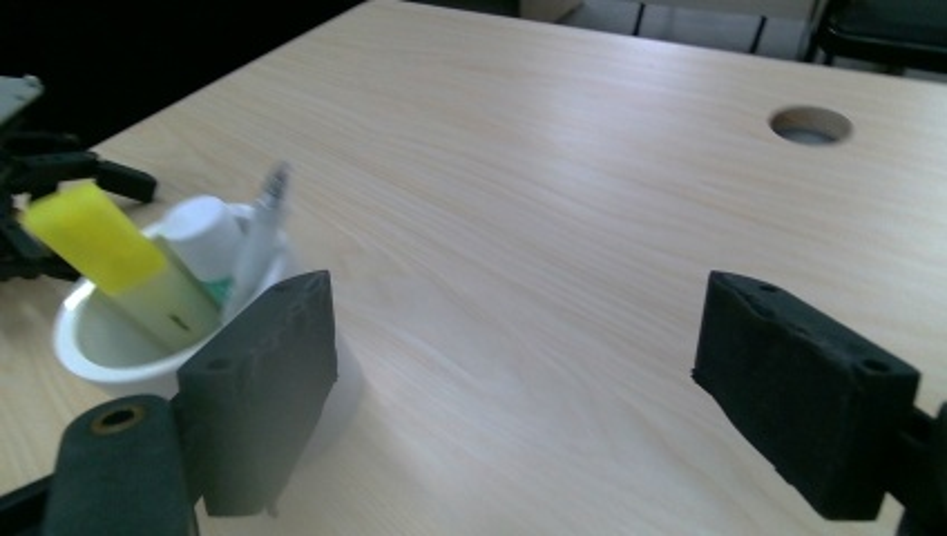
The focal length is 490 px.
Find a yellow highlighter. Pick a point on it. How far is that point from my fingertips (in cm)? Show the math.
Where the fingertips would meet: at (511, 295), depth ≈ 11.2 cm
Yellow highlighter: at (77, 222), depth ≈ 16.6 cm
Forward = object depth - fingertip depth = 16.6 - 11.2 = 5.4 cm
Right of the fingertips ≈ -14.5 cm
Down from the fingertips ≈ -2.2 cm
Total distance = √(forward² + right² + down²) = √(5.4² + (-14.5)² + (-2.2)²) = 15.6 cm
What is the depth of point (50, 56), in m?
0.630
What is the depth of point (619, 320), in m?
0.251
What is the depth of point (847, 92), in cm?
35.1
